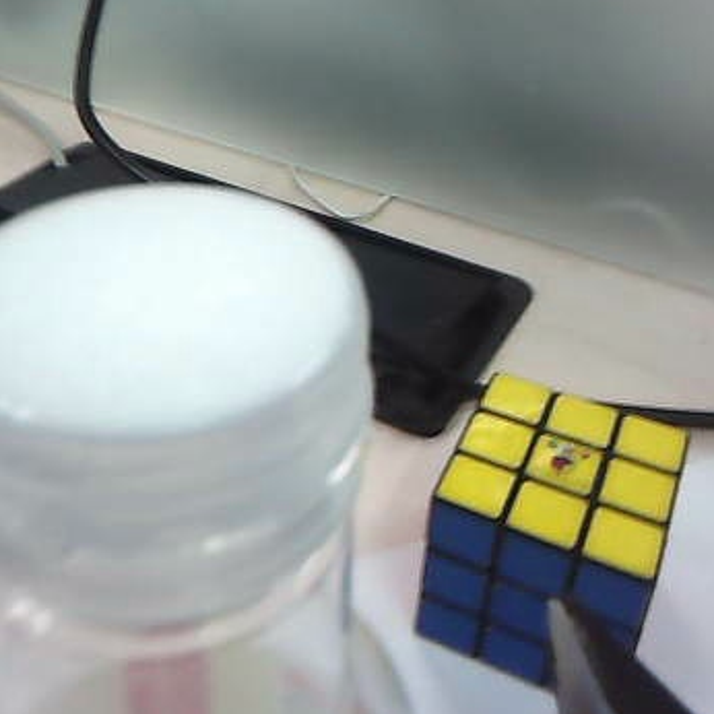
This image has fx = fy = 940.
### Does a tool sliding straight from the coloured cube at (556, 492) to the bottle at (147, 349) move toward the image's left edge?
yes

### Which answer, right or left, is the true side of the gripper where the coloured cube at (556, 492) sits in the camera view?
right

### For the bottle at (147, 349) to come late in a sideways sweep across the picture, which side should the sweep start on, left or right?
right

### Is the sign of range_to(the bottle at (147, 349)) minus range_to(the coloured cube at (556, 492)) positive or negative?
negative

